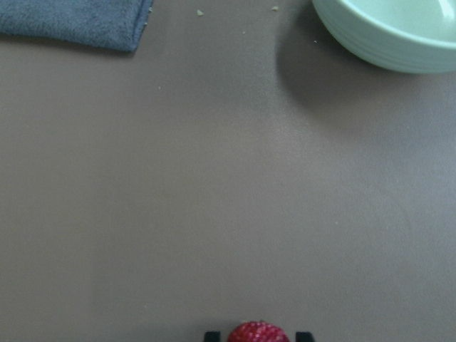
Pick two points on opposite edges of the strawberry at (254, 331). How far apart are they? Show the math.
Actual span ≈ 2.5 cm
Endpoints: (231, 331), (283, 331)
Span in pixels = 283 - 231 = 52 px
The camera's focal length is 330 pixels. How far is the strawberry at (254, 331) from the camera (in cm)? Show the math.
Distance = focal length × actual span / span in pixels = 330 × 2.5 / 52 = 15.9 cm
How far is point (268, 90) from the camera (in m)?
0.202
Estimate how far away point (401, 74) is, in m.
0.200
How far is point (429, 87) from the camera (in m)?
0.197
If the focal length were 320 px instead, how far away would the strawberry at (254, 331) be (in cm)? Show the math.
Distance = focal length × actual span / span in pixels = 320 × 2.5 / 52 = 15.4 cm
